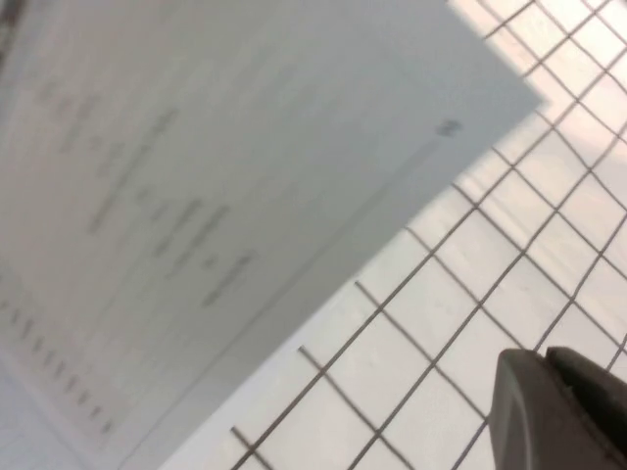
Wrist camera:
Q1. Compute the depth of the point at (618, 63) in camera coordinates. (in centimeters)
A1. I'd estimate 50.4 cm.

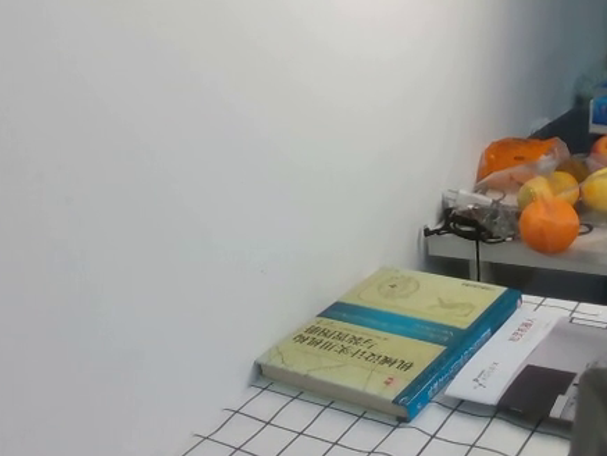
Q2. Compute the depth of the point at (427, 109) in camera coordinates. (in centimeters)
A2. I'd estimate 109.4 cm.

